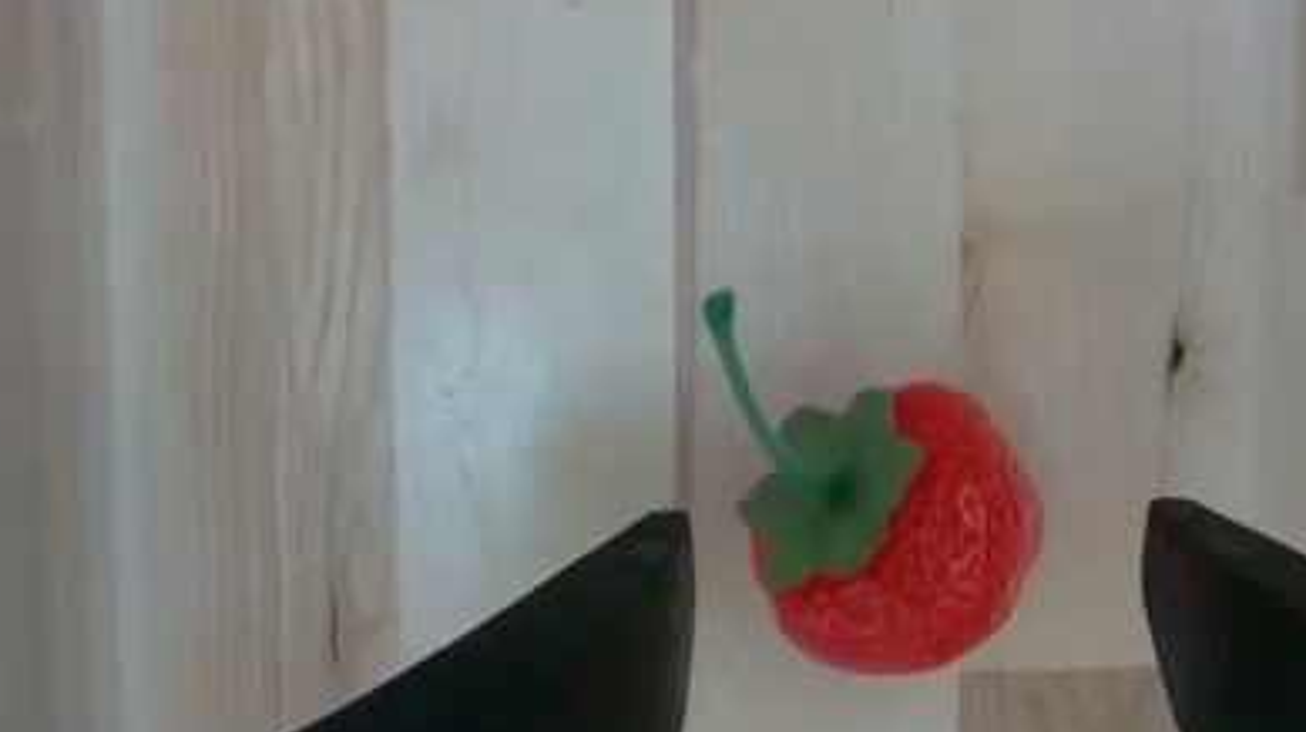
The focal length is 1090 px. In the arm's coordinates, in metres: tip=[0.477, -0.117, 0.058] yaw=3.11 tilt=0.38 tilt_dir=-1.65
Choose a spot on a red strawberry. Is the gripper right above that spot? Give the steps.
Red strawberry: at (884, 528)
Going straight down, the gripper lands at: (886, 514)
Offset right in the picture ≈ -0.001 m
Offset up in the picture ≈ -0.002 m
Picture right, in the arm's axes = (cos(yaw), sin(yaw)) = (cos(3.11), sin(3.11)) = (-1.000, 0.032)
Picture up, in the arm's axes = (-sin(yaw), cos(yaw)) = (-0.032, -1.000)
Move = offset right × picture right + offset up × picture up = -0.001 × (-1.000, 0.032) + (-0.002) × (-0.032, -1.000) = (0.001, 0.002) m
Goal = tip + move = (0.477, -0.117) + (0.001, 0.002) = (0.478, -0.115) m
Distance to move = √(0.001² + 0.002²) = 0.002 m
Lined up (within 0.02 m)? 0.002 < 0.02, so yes
